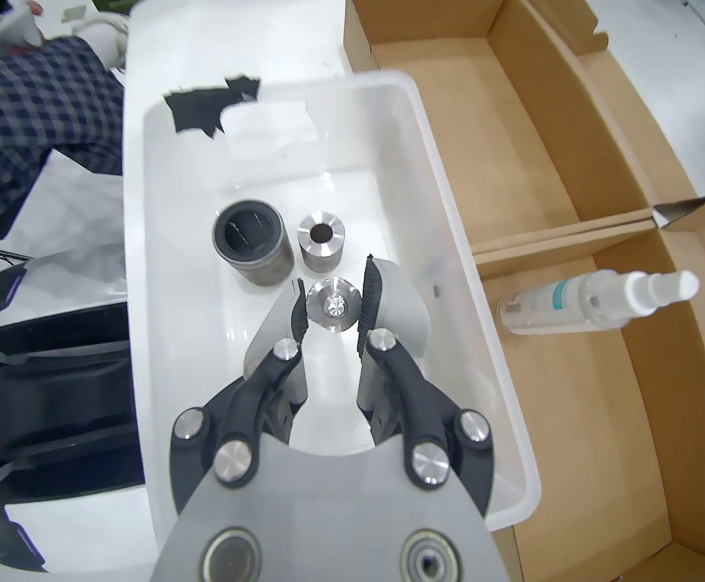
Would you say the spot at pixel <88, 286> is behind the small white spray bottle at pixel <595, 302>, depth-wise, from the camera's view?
yes
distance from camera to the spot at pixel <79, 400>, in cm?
~46.4 cm
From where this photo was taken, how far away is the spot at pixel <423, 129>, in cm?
~18.1 cm
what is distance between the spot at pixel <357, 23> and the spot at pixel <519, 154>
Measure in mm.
~225 mm
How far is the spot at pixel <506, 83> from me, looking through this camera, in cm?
~32.0 cm
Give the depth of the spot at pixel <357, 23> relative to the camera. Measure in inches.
~9.9 in
